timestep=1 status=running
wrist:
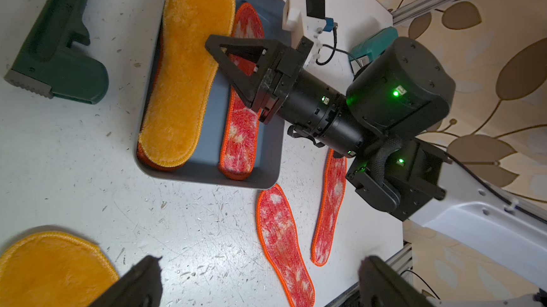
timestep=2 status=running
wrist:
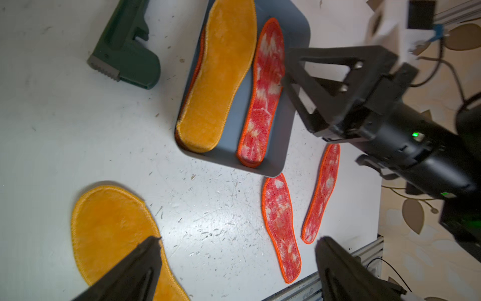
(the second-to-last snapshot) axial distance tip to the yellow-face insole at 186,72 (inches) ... 7.3
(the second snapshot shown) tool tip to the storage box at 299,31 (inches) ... 13.9
